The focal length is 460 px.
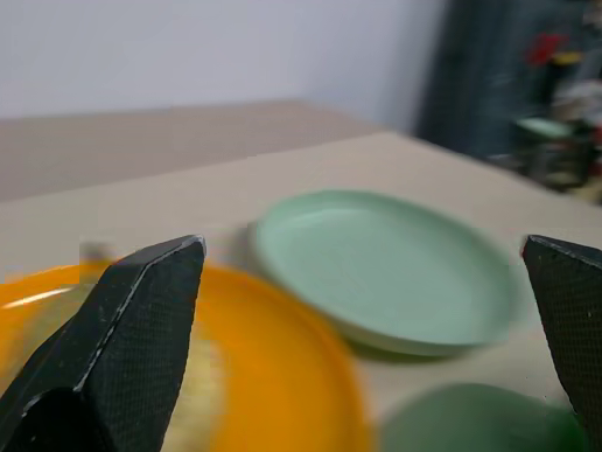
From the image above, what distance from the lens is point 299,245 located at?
1.123 ft

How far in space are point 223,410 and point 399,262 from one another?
19.1 cm

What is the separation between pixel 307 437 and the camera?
19.6 cm

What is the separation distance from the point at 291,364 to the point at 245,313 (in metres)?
0.042

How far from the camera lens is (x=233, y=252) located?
1.089ft

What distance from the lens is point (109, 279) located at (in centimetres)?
7.4

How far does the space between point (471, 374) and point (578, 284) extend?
0.198 meters

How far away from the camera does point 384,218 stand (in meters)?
0.401

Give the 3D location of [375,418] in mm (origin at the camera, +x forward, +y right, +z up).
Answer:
(219, 35, -91)

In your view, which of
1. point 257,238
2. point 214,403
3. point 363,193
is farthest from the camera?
point 363,193

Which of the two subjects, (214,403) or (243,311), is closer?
(214,403)

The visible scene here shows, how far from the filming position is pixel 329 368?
22.3 centimetres

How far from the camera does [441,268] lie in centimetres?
35.8

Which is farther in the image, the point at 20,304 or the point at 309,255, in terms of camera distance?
the point at 309,255

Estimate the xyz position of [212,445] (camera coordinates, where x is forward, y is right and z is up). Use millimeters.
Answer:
(190, -35, -88)

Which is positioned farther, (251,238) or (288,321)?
(251,238)

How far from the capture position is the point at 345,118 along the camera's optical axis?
0.787 meters

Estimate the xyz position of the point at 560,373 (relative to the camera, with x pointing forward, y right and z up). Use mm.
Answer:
(86, 49, -28)

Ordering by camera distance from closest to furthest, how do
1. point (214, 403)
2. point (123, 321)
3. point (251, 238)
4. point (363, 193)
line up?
point (123, 321)
point (214, 403)
point (251, 238)
point (363, 193)

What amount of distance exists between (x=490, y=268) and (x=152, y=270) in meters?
0.315

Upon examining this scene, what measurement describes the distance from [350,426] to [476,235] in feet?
0.750

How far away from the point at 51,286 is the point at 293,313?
4.89 inches

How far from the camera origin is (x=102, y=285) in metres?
0.073
